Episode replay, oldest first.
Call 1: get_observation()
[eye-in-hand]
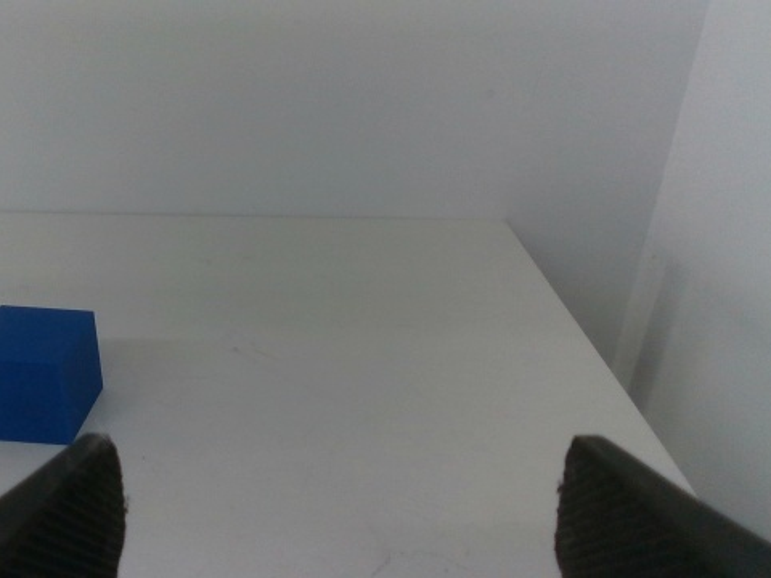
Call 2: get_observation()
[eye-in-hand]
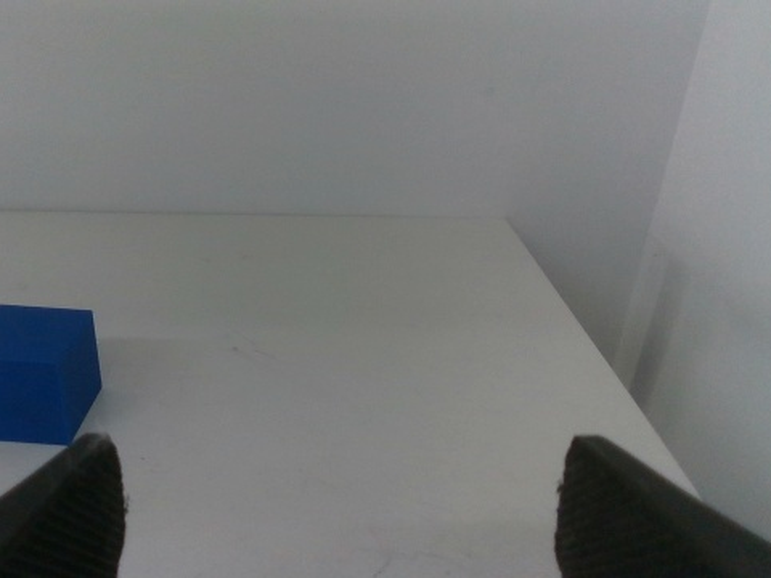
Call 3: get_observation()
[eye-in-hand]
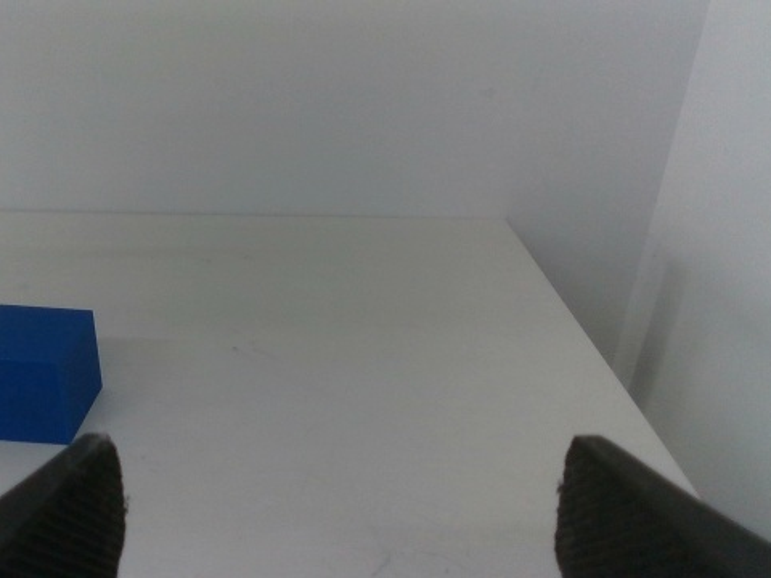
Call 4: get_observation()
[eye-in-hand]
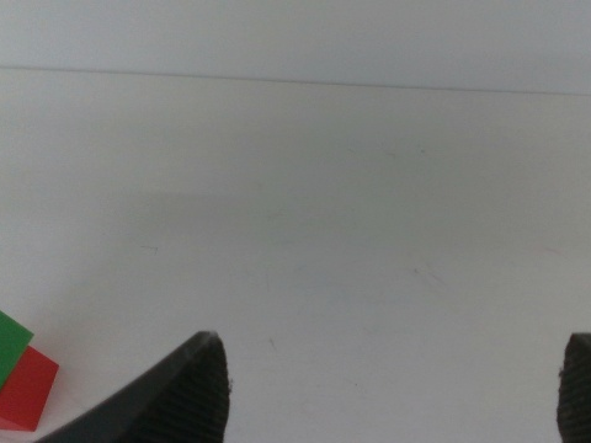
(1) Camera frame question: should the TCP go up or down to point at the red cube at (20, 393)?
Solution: down
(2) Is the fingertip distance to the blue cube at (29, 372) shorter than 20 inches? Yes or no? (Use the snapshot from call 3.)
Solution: yes
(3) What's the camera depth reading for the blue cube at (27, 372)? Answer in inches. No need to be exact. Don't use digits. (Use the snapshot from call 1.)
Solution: fourteen inches
